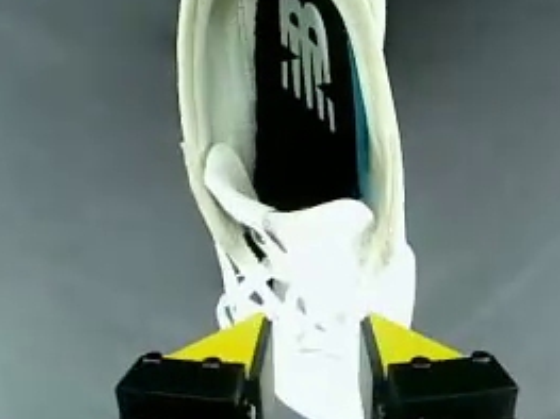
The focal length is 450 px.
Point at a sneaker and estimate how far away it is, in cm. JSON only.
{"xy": [286, 96], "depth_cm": 20.1}
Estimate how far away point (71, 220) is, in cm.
27.2
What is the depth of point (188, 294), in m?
0.280
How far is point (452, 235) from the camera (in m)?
0.257
